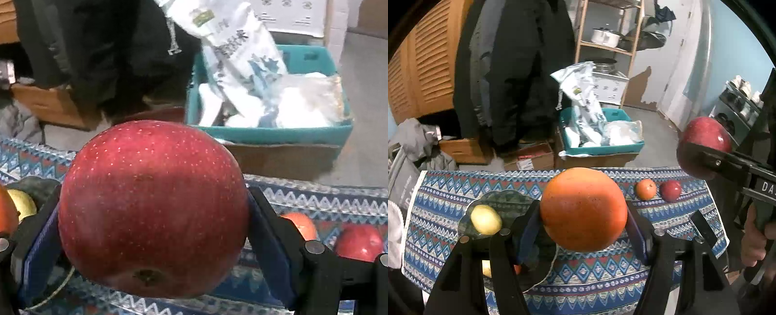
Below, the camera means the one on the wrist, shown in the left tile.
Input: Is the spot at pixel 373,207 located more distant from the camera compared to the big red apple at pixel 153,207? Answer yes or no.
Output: yes
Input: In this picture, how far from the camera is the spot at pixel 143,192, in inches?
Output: It's roughly 3.2 inches from the lens.
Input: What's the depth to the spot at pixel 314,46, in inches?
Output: Roughly 25.1 inches from the viewpoint.
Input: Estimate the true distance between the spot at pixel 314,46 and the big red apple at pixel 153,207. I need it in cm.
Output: 71.1 centimeters
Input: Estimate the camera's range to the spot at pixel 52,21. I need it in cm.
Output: Approximately 52.3 centimeters.
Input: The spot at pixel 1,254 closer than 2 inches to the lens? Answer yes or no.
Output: no
